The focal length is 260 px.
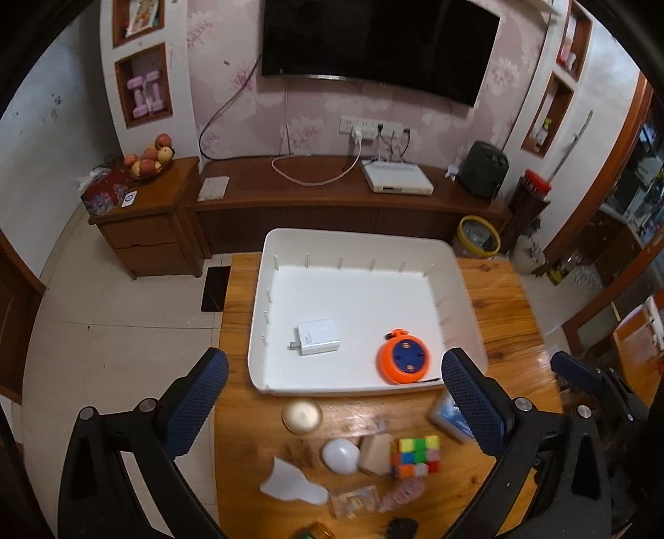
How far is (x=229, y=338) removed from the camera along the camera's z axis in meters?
0.359

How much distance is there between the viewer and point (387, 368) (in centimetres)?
33.2

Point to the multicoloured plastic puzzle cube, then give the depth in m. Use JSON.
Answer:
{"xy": [415, 456], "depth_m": 0.242}

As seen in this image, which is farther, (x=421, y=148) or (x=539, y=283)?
(x=539, y=283)

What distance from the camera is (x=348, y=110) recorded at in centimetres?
104.4

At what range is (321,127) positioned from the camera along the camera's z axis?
1.108 m

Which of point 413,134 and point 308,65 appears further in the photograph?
point 413,134

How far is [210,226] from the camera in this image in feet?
3.503

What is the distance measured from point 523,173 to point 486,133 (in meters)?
0.397

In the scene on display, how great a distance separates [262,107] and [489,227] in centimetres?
130.4

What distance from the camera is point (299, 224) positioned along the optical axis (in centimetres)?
113.9

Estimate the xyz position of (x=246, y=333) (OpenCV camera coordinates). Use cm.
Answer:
(-13.2, 8.6, 36.7)

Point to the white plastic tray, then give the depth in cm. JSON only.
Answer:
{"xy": [357, 243], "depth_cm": 40.8}

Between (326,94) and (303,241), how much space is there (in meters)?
0.973

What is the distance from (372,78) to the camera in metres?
0.867

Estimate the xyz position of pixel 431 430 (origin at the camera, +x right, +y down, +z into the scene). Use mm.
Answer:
(146, 226, 308)

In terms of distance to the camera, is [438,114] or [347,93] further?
[438,114]

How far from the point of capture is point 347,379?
341mm

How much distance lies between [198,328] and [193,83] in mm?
1133
